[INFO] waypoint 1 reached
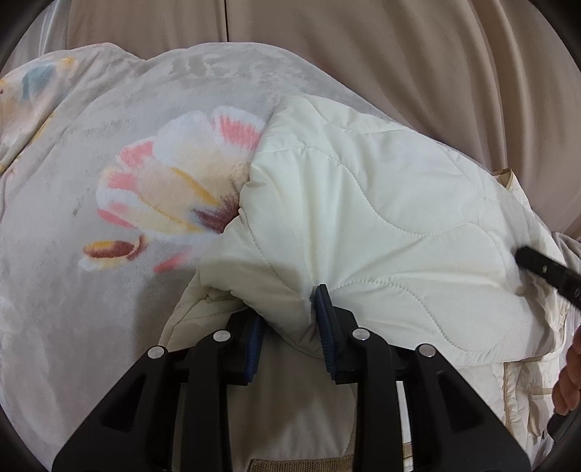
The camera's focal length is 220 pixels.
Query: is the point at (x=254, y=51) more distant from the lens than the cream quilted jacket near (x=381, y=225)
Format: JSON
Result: {"result": true}
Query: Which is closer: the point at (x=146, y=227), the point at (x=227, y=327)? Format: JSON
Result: {"result": "point at (x=227, y=327)"}
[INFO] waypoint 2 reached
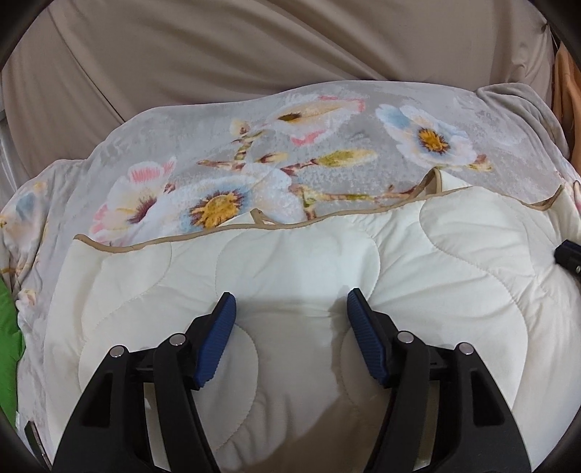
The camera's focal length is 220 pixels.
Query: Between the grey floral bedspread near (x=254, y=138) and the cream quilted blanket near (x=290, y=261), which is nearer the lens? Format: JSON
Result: {"result": "cream quilted blanket"}
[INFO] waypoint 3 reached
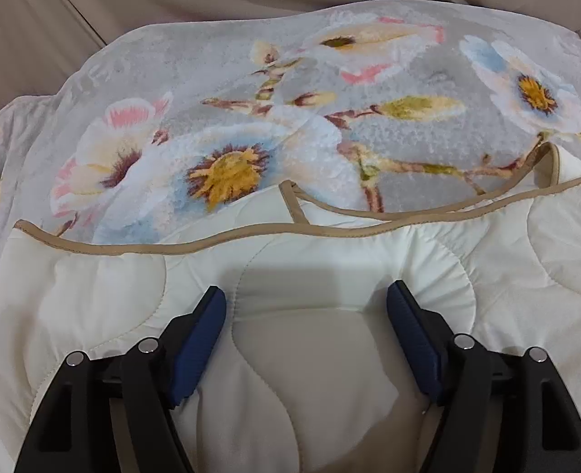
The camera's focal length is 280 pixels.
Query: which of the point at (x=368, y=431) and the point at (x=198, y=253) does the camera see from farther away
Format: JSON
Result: {"result": "point at (x=198, y=253)"}
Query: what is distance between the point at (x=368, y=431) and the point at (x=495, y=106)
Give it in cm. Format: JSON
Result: {"result_cm": 26.3}
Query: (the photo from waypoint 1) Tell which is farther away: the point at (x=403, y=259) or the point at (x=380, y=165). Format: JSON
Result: {"result": "point at (x=380, y=165)"}
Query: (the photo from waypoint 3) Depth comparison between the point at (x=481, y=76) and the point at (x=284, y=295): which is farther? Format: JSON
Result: {"result": "point at (x=481, y=76)"}
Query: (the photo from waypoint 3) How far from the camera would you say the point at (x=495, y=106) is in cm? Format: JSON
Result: {"result_cm": 18.1}
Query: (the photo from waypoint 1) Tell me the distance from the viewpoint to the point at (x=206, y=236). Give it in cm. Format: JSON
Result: {"result_cm": 14.2}
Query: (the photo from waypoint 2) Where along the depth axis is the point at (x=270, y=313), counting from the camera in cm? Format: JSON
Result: {"result_cm": 12.6}
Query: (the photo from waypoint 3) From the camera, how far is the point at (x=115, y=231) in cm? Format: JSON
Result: {"result_cm": 20.2}
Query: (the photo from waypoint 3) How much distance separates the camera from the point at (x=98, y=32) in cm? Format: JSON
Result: {"result_cm": 30.6}
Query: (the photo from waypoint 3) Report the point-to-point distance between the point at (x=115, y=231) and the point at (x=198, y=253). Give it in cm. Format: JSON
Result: {"result_cm": 11.4}
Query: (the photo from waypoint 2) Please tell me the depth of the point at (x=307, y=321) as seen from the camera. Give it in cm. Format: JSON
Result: {"result_cm": 11.9}
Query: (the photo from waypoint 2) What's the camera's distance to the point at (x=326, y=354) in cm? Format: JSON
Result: {"result_cm": 10.5}
